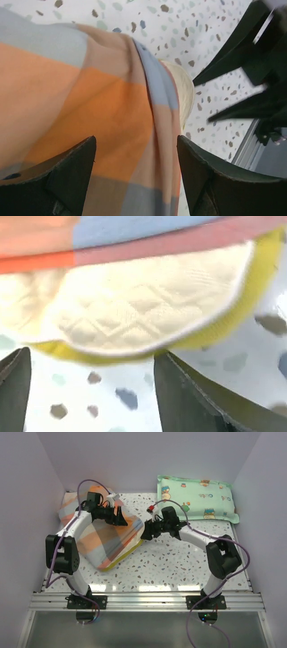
Input: Are you pointing at the cream pillow at (x=132, y=309) closely enough that the miss is under 1 centimeter?
Output: no
Input: The cream pillow at (x=132, y=309) — how far ahead of the fingertips along the approach axis? [cm] Tell me briefly.
Output: It's 1.0 centimeters.
